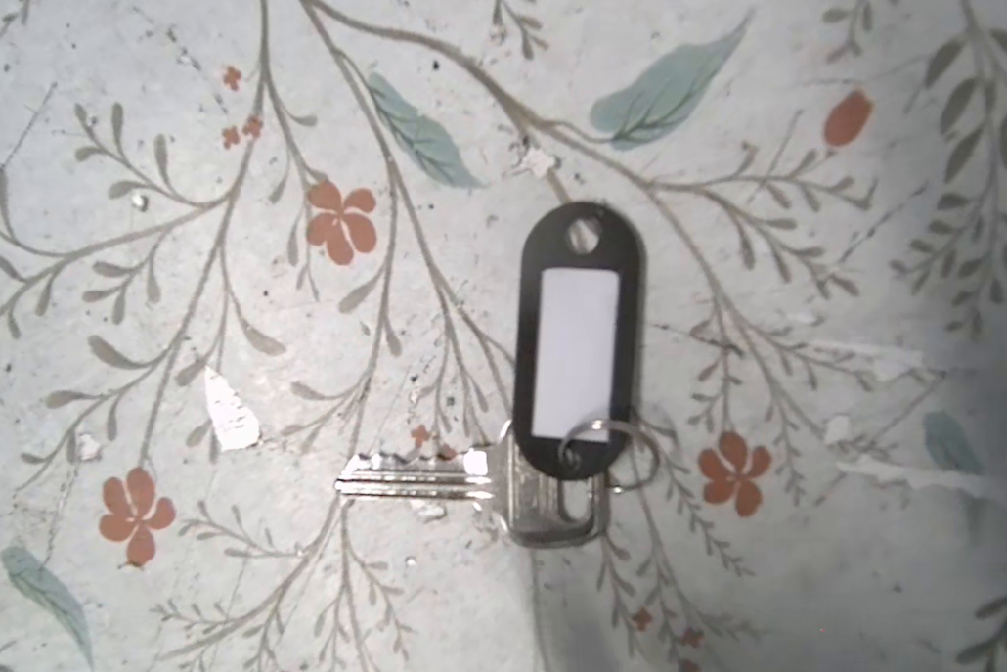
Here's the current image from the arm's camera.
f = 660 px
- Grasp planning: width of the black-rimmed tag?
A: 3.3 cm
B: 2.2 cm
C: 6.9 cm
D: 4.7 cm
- B
